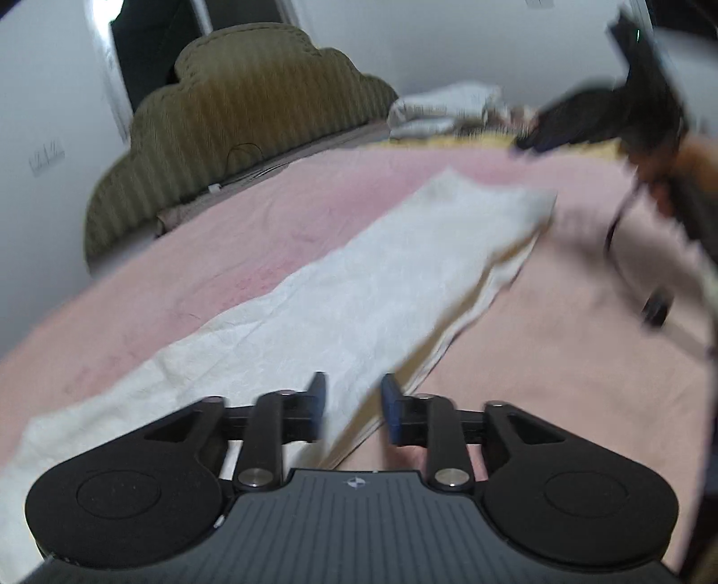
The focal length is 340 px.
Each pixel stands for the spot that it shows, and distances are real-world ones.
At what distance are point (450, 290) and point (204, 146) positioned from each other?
1.54 m

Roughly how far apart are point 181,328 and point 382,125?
6.192 ft

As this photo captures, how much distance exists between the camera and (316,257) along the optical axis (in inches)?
13.76

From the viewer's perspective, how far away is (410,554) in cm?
4.2

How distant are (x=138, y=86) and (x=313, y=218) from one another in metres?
1.49

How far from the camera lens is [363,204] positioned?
1.492 feet

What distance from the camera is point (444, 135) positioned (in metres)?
0.94

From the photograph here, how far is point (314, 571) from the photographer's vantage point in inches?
1.51

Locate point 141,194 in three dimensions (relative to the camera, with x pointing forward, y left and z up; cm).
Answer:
(120.5, 94.7, 47.5)

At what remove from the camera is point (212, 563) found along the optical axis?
0.04m

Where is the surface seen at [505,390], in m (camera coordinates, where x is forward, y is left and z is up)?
(0.165, -0.081, -0.048)

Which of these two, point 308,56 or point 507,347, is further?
point 308,56

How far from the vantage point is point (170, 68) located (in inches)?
46.01

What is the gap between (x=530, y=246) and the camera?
0.26m

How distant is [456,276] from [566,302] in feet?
0.28

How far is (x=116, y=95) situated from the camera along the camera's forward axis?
1.01 metres

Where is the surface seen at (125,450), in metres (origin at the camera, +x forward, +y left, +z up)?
(0.059, 0.054, -0.035)

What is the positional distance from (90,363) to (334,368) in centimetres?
33.2

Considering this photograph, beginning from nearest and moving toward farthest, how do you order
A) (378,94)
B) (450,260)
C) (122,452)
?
(122,452) < (450,260) < (378,94)

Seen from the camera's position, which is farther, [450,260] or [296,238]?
[296,238]

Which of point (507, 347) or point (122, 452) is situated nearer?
point (122, 452)

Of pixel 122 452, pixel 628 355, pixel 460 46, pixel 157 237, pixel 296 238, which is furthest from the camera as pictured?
pixel 460 46
